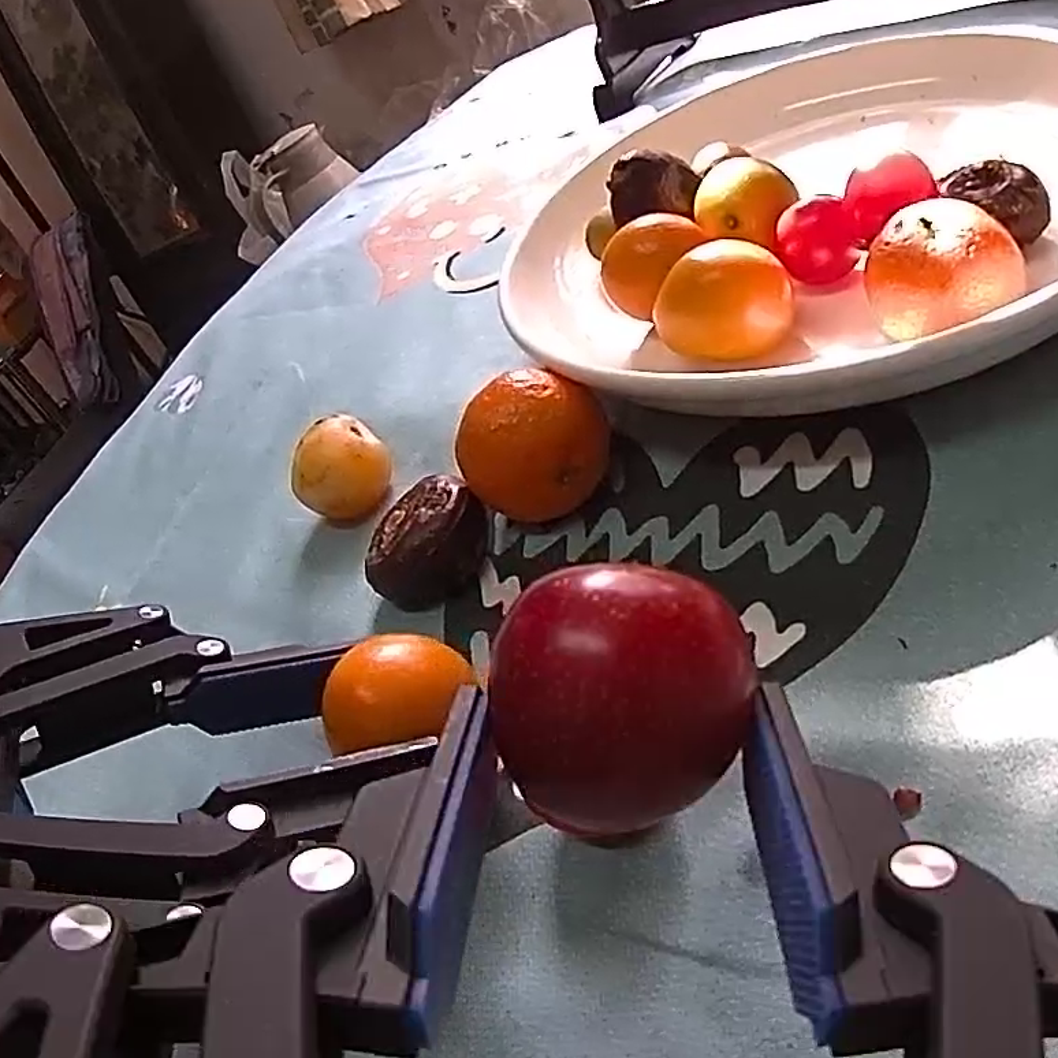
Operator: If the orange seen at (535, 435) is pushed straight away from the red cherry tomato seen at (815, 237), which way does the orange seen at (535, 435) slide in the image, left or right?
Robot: left
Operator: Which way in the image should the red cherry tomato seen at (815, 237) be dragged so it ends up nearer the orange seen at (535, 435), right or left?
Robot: left
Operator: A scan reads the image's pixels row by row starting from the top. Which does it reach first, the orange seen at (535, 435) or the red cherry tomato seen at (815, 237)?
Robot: the red cherry tomato
